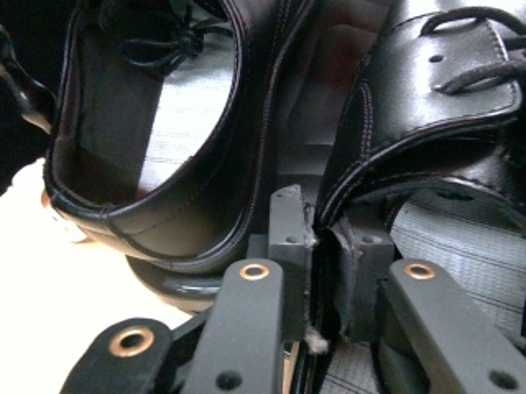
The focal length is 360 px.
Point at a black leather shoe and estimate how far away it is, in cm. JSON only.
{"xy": [178, 225], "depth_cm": 13.9}
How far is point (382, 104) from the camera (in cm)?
9.1
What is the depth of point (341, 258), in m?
0.084
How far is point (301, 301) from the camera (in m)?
0.081
